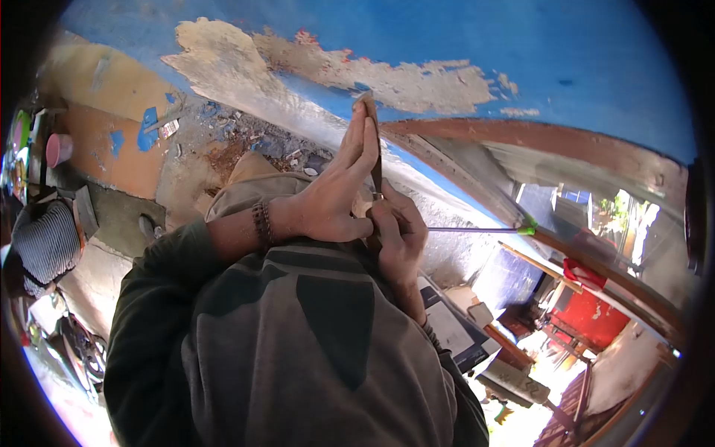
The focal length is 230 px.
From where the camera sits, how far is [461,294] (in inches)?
72.50

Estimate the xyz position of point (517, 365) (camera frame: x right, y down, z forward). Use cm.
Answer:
(126.1, 113.7, 112.1)

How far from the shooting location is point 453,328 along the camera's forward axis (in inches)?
43.25

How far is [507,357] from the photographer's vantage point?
115.6 cm

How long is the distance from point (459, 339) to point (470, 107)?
1248mm

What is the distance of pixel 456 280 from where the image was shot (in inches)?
75.98

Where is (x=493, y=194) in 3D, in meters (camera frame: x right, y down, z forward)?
(0.372, -0.056, 0.523)

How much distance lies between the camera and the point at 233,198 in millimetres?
381

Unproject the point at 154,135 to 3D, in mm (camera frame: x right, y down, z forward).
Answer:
(-1034, -420, 809)

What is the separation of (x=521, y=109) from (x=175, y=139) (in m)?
1.295

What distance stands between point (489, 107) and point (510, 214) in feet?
2.030

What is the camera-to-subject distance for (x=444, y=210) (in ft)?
5.081

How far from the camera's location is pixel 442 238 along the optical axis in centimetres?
164.8

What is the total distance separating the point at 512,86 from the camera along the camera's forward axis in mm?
96

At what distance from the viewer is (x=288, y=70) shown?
0.763ft

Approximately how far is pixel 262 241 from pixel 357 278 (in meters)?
0.110
